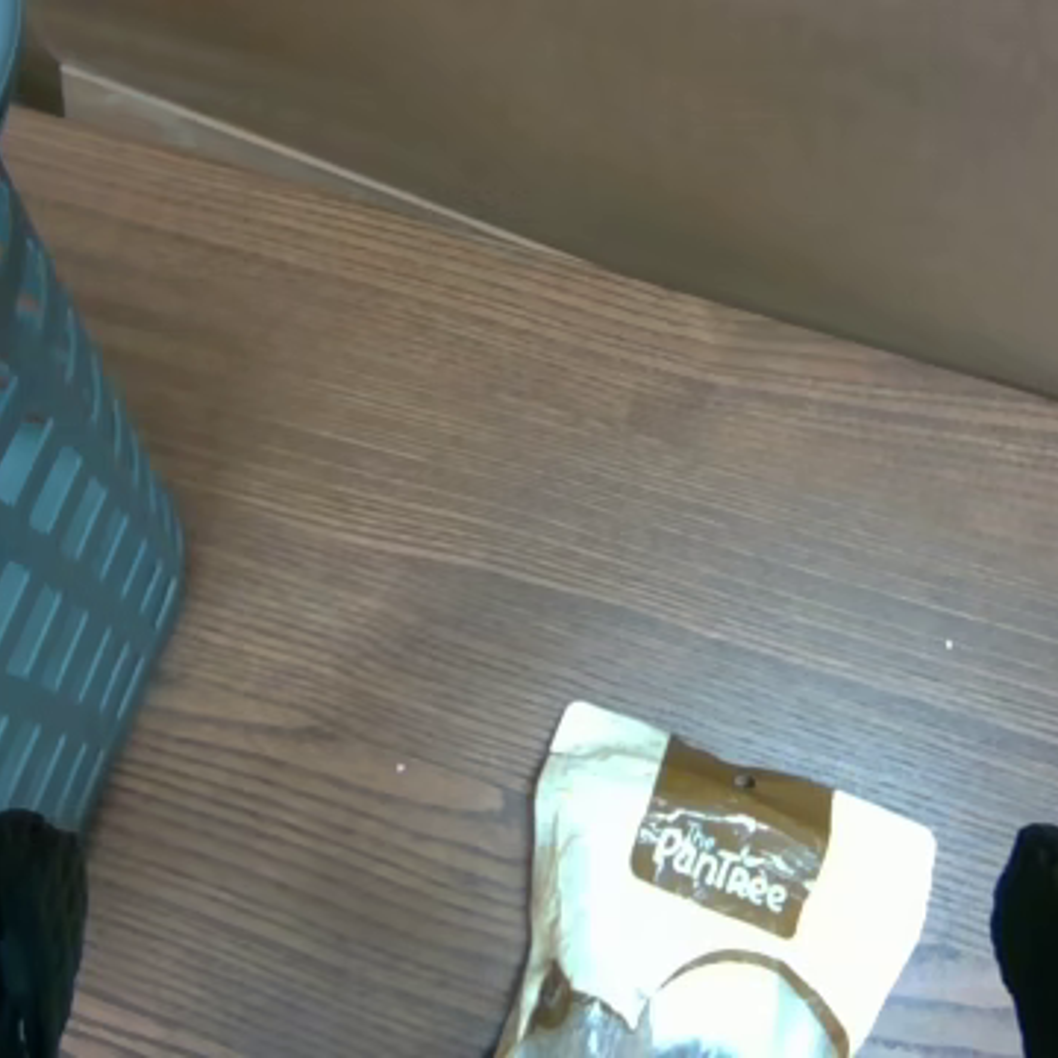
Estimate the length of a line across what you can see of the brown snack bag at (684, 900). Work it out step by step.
Real span ≈ 14.8 cm
Edge pixels: (533, 878), (917, 934)
Span in pixels = √((917 − 533)² + (934 − 878)²) = 388 px
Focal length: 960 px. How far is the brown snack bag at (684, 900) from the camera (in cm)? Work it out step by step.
Distance from the camera = focal length × real span ÷ span in pixels = 960 × 14.8 ÷ 388 = 36.6 cm
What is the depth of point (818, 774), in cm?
39.4
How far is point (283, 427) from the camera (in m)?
0.448
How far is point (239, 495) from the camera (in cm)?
43.6
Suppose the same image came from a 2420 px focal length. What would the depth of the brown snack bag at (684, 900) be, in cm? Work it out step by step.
Distance from the camera = focal length × real span ÷ span in pixels = 2420 × 14.8 ÷ 388 = 92.3 cm
